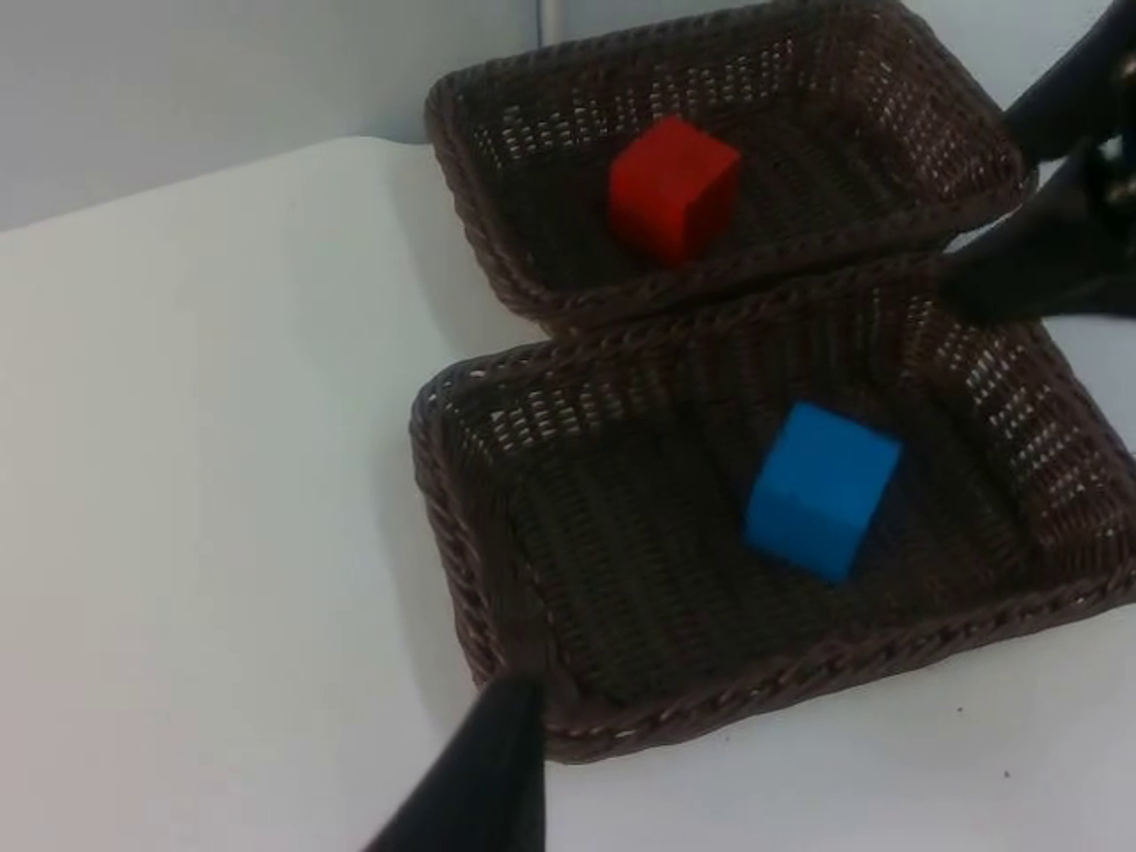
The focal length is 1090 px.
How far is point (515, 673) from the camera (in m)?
0.41
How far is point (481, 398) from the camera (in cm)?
50.1
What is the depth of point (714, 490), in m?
0.52
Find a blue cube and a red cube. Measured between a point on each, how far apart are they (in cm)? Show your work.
Blue cube: pixel (819, 489), depth ≈ 46.1 cm
Red cube: pixel (671, 187), depth ≈ 55.5 cm
Offset in the image plane ≈ 15.9 cm
Depth offset = 55.5 - 46.1 = 9.4 cm
Total distance = √(offset in the image plane² + depth offset²) = √(15.9² + 9.4²) = 18.5 cm
